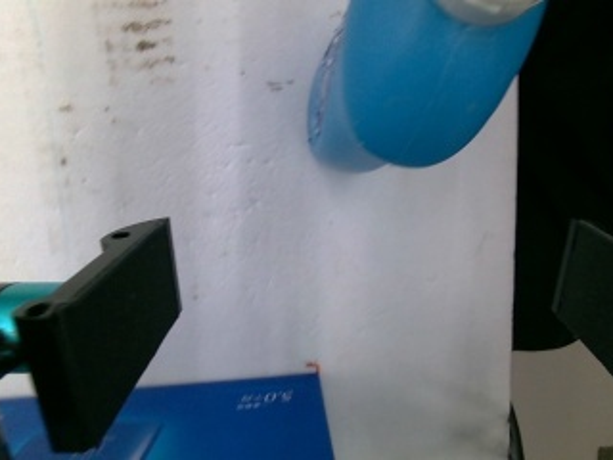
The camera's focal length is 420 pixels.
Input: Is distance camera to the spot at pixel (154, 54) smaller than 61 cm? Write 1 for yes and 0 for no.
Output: 1
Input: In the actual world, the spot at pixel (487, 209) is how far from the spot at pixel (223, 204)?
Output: Looks like 180 mm.
